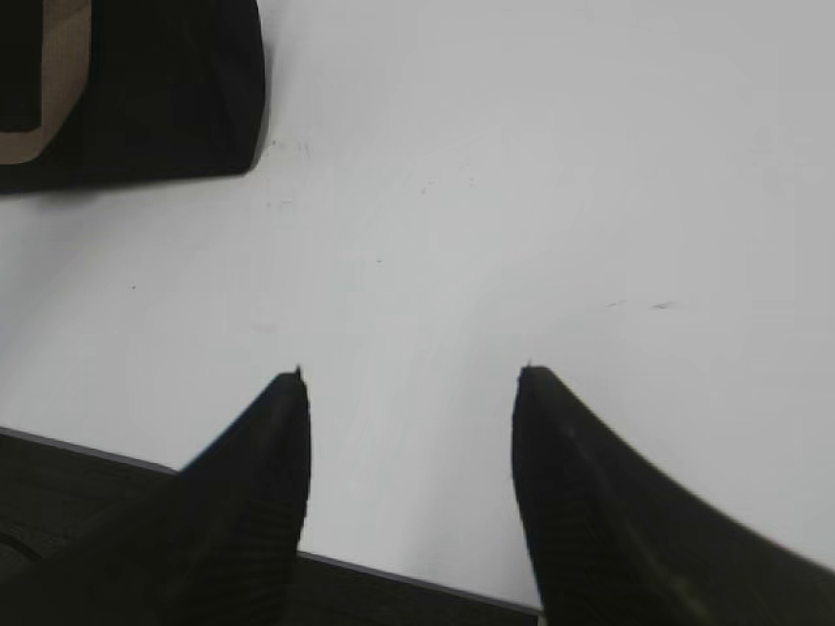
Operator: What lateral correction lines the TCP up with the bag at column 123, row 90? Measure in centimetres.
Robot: Left by 16.5 centimetres
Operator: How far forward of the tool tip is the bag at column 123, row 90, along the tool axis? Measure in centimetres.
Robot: 29.8 centimetres
